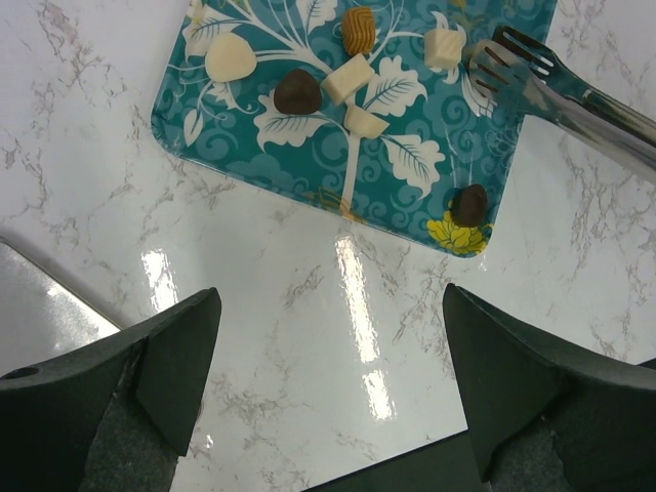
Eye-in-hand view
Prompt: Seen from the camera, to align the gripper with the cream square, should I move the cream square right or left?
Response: left

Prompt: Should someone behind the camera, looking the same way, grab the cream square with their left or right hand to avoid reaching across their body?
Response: right

